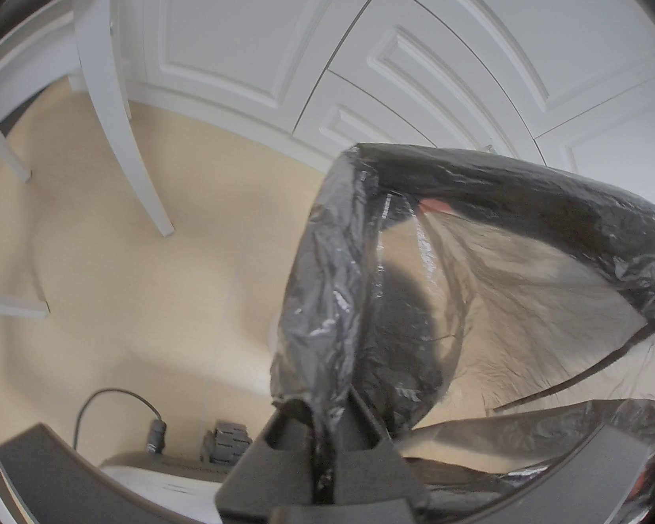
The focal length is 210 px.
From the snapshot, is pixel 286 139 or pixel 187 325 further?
pixel 286 139

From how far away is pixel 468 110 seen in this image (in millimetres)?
284

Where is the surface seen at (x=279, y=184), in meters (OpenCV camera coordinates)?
(-0.118, -0.193, 0.486)

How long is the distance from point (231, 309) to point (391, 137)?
0.49 m

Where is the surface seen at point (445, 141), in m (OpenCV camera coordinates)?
(0.251, -0.257, 0.363)

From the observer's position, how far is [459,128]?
32.5cm

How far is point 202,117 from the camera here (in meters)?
0.41

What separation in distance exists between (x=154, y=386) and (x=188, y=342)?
0.370 ft

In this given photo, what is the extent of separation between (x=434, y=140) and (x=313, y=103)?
0.26 meters

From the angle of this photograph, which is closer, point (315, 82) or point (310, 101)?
point (315, 82)

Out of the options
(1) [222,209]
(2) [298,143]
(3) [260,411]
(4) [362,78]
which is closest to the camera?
(4) [362,78]

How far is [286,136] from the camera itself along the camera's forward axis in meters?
0.45

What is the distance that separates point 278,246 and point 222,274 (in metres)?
0.14

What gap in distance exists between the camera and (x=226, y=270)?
38.5cm

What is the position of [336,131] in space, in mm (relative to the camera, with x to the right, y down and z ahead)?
(20, -291, 412)

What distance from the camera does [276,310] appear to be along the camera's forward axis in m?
0.41

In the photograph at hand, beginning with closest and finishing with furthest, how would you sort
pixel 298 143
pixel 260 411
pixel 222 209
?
pixel 260 411 < pixel 222 209 < pixel 298 143

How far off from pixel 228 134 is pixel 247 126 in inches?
2.47

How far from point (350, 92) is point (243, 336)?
513 mm

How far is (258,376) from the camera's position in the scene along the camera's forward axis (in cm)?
36.1

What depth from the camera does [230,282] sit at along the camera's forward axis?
0.38 metres

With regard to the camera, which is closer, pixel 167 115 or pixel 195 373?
pixel 195 373

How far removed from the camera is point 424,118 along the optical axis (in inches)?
13.02
